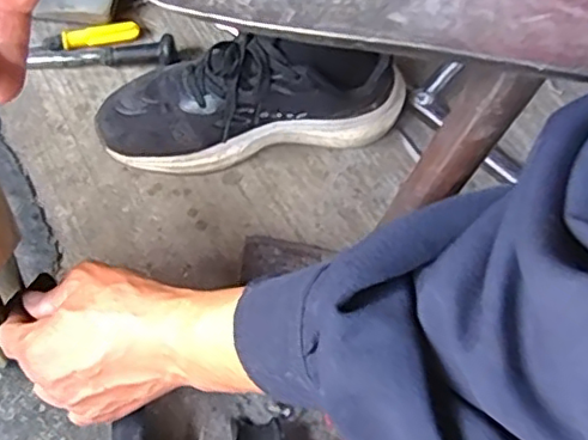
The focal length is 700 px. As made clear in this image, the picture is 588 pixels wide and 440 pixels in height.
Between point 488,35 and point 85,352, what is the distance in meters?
0.275

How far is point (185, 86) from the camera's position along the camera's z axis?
0.549 metres

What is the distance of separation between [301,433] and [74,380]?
0.167 metres

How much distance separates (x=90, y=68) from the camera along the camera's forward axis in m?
0.617

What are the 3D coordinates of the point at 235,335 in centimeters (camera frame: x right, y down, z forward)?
(-2.9, 5.3, 32.2)

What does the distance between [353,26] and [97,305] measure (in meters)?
0.245

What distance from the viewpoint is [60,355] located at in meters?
0.378

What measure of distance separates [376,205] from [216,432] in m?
0.229

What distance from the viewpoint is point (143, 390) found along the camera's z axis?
39.2cm

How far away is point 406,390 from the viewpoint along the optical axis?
0.694ft

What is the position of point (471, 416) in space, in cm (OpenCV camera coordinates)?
(5.0, 5.8, 21.7)

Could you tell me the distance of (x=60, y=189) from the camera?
555mm

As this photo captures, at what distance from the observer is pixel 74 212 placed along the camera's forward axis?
0.548 meters

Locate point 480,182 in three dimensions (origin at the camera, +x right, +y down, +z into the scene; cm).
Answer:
(14.9, -3.2, 61.3)

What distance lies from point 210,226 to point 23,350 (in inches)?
8.24

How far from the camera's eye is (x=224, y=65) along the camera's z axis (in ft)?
1.742

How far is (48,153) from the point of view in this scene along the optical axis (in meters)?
0.571
